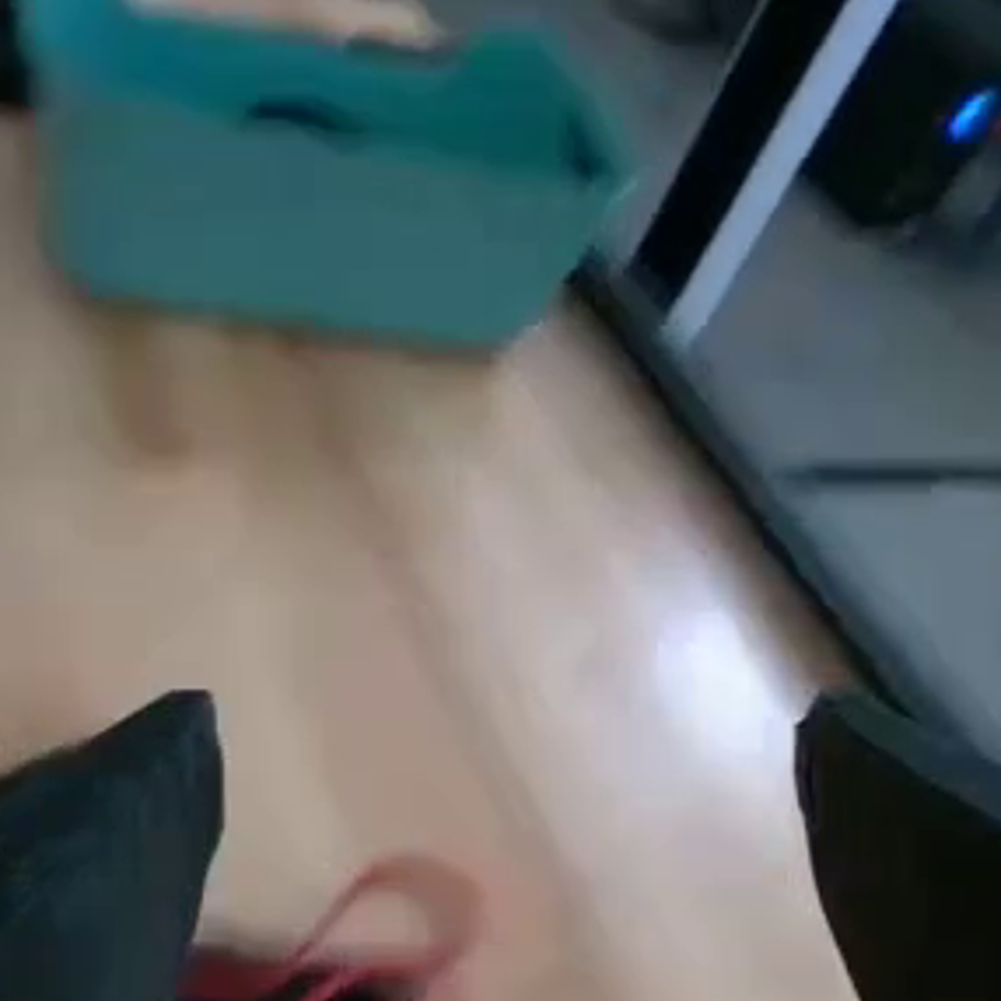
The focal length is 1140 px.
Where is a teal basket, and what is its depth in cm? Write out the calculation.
Position in the image: (299, 183)
Opposite edges: (36, 97), (593, 233)
Apparent span = sqrt((593 - 36)^2 + (233 - 97)^2) = 573 px
Real span: about 17.9 cm
Depth = focal length * real span / apparent span = 1140 * 17.9 / 573 = 35.6 cm
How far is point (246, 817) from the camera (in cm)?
26.1
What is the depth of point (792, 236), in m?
2.777
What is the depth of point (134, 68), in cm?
42.7
